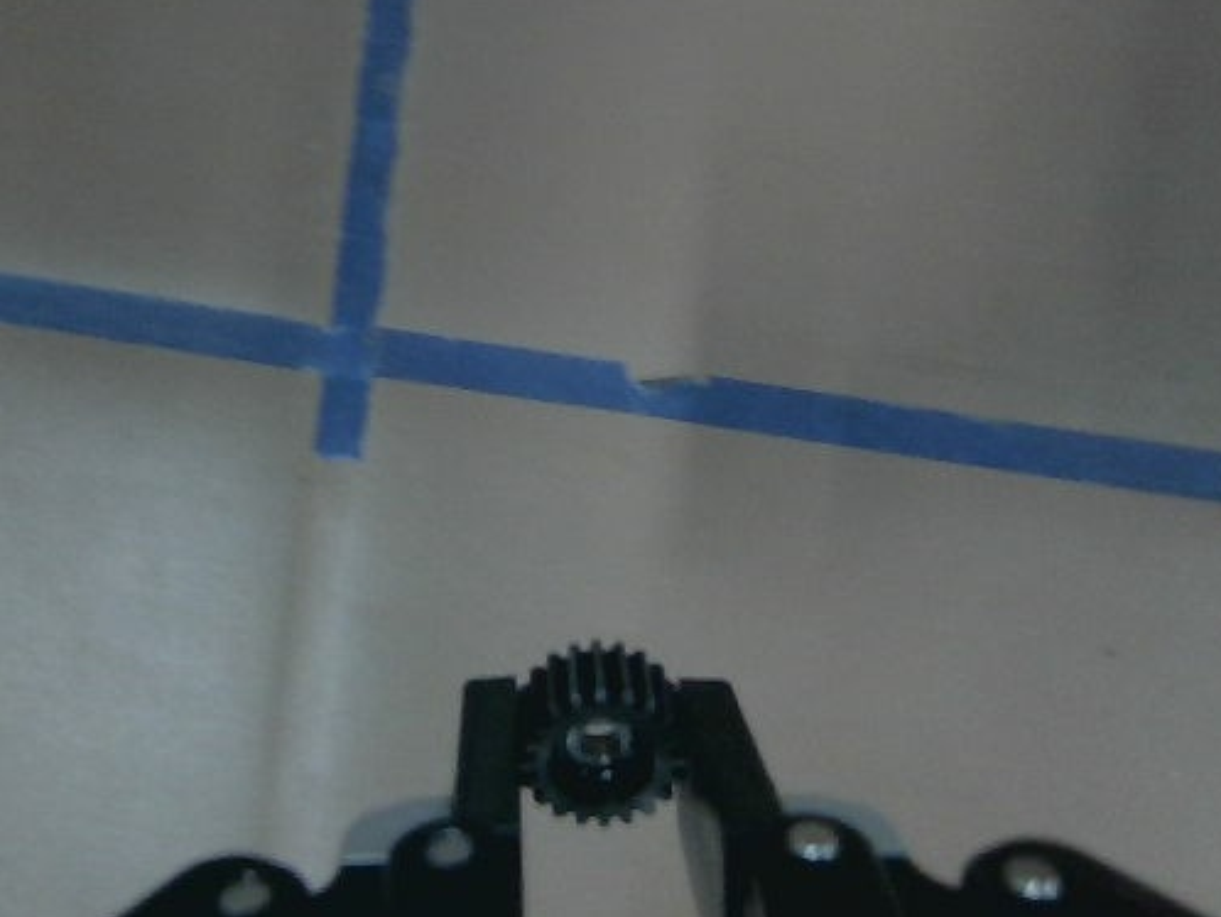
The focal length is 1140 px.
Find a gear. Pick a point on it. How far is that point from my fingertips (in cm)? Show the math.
Where the fingertips would meet: pixel (596, 751), depth ~ 16.0 cm
Gear: pixel (597, 744), depth ~ 13.8 cm
Forward = object depth - fingertip depth = 13.8 - 16.0 = -2.2 cm
Right of the fingertips ~ -0.2 cm
Down from the fingertips ~ -0.9 cm
Distance = sqrt(forward**2 + right**2 + down**2) = sqrt((-2.2)**2 + (-0.2)**2 + (-0.9)**2) = 2.4 cm
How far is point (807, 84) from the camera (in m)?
0.220
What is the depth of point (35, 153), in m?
0.227
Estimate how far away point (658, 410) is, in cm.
22.8
